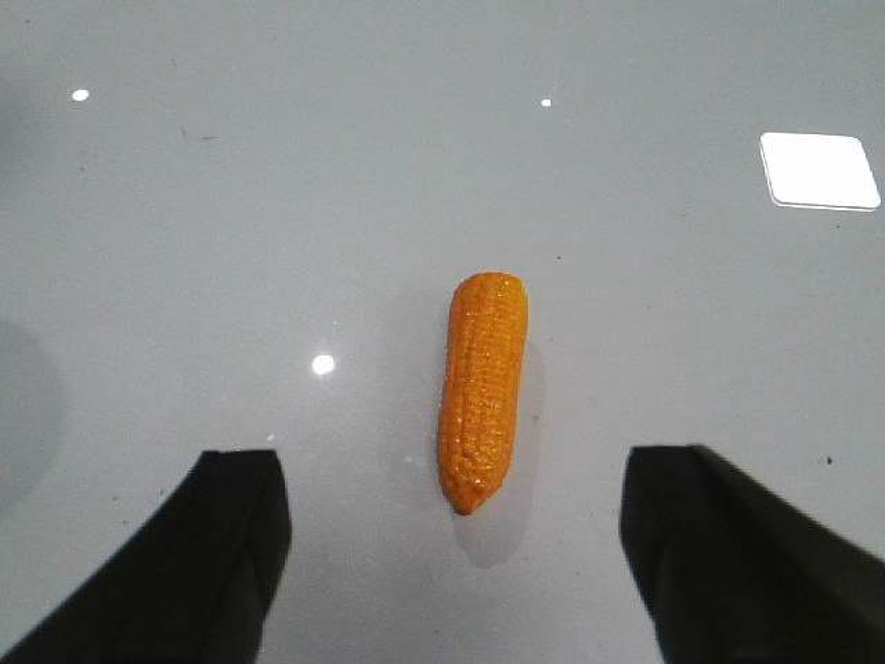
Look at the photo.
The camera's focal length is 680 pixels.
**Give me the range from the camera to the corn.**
0.362 m

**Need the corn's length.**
0.128 m

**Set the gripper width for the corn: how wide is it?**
0.036 m

